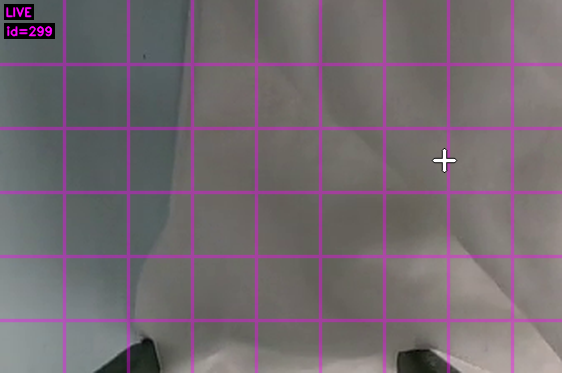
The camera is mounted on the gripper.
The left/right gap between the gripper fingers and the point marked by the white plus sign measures 3.3 centimetres right.
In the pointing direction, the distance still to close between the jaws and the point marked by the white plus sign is 1.5 centimetres.
